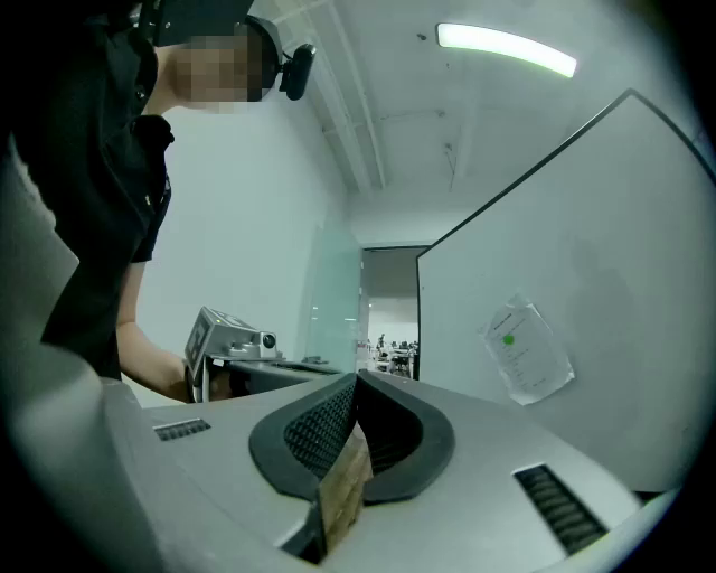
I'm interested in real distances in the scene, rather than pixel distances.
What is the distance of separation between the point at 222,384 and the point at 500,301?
0.66 metres

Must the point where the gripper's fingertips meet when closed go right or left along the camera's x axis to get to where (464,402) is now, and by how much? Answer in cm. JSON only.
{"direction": "right", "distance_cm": 5.7}

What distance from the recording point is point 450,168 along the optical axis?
2.06 meters

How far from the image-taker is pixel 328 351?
4.398ft

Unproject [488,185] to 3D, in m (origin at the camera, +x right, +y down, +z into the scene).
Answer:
(1.985, -1.534, 2.012)

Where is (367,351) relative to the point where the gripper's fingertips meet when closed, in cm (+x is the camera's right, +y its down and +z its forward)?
(12.6, 93.8, 228.3)

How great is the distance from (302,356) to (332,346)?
1.143 ft

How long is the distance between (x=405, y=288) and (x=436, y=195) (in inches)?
58.13

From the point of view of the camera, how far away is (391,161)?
2.13 m

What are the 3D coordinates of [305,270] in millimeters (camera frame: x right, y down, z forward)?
(-448, -121, 1380)

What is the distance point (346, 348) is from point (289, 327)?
68.3 centimetres

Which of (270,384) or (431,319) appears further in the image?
(431,319)

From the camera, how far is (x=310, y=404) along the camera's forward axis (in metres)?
0.07

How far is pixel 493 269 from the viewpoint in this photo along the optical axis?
1.604 ft

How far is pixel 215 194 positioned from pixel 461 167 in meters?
2.72

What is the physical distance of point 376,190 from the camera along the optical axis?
2.46 m

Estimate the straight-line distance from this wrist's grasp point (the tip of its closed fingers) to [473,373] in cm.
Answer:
60.7

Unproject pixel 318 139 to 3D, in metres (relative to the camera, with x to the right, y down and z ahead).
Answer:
(-0.489, -1.728, 1.618)

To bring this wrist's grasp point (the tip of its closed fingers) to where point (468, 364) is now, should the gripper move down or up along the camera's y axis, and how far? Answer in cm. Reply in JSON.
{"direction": "down", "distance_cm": 23.5}

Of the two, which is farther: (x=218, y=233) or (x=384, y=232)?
(x=384, y=232)

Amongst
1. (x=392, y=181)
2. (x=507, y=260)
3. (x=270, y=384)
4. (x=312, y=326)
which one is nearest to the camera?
(x=270, y=384)

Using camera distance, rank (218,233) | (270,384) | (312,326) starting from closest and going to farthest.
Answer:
(270,384) < (218,233) < (312,326)

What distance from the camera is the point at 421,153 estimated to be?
1.95 meters

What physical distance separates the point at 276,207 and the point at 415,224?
5.533 feet

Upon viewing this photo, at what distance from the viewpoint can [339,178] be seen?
7.272ft

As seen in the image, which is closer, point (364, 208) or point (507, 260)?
point (507, 260)

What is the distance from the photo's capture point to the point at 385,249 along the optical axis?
84.25 inches
